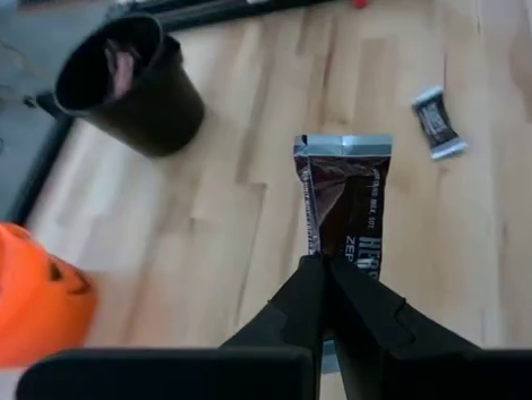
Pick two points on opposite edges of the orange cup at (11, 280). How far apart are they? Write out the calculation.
Real size: about 13.0 cm
Edges: (11, 224), (11, 366)
Apparent size = 366 - 224 = 142 px
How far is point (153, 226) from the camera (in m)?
0.433
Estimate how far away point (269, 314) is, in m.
0.069
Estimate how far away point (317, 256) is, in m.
0.105
